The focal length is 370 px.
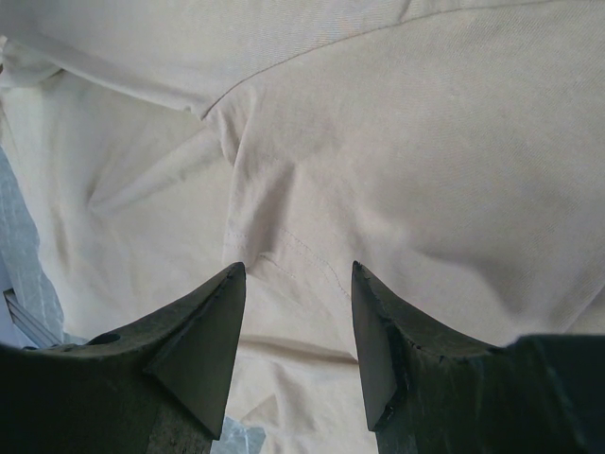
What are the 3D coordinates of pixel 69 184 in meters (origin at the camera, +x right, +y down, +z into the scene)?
(-0.251, -0.042, 0.384)

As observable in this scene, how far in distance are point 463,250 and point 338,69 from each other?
0.10 m

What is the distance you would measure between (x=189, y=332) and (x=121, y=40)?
10.08 inches

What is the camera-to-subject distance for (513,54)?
0.13 meters

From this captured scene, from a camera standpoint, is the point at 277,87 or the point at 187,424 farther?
the point at 277,87

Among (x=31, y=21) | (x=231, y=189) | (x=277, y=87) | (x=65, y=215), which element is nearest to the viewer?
(x=277, y=87)

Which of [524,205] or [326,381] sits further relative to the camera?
[326,381]

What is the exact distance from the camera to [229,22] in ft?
0.65

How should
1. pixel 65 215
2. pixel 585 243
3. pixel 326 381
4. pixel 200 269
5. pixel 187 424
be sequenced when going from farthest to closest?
pixel 65 215 > pixel 200 269 > pixel 326 381 > pixel 585 243 > pixel 187 424

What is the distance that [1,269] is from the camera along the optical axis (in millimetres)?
688

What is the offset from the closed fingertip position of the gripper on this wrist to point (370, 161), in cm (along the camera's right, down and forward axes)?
(3.4, -4.9, 2.8)

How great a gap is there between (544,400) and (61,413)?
0.178ft

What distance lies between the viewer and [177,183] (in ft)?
0.89

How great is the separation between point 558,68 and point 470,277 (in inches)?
3.47

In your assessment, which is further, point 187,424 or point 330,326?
point 330,326

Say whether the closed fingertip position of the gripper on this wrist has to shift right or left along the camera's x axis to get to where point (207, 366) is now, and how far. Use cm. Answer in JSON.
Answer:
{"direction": "left", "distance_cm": 2.1}

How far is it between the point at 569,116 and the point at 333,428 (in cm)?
23.3

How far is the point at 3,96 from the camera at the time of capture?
16.21 inches

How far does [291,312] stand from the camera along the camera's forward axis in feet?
0.78

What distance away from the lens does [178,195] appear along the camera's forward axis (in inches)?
10.85

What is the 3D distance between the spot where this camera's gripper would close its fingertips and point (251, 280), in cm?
10.6

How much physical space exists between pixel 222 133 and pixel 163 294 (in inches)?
7.23

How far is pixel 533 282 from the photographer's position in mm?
152

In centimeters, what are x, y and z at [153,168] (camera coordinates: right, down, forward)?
(-11.9, -4.3, 28.2)

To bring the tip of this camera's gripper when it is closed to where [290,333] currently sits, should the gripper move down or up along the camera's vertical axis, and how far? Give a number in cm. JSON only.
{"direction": "down", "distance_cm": 5.3}

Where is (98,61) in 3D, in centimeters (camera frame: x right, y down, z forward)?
(-16.2, -12.6, 28.2)

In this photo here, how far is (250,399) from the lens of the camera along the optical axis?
11.93 inches
